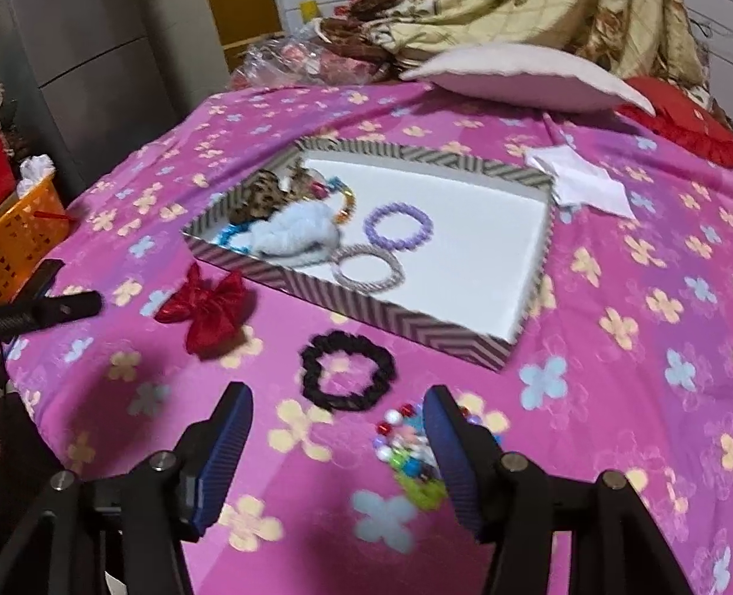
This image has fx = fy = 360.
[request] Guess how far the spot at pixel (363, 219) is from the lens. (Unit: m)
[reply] 0.361 m
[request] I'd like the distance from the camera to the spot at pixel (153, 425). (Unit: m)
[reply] 0.228 m
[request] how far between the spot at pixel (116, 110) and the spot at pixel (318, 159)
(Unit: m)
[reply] 1.173 m
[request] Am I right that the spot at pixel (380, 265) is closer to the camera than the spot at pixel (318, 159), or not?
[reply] yes
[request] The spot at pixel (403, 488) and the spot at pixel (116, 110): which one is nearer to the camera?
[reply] the spot at pixel (403, 488)
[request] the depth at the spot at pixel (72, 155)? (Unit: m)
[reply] 0.894 m
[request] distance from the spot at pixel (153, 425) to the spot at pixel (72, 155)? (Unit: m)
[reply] 1.263 m
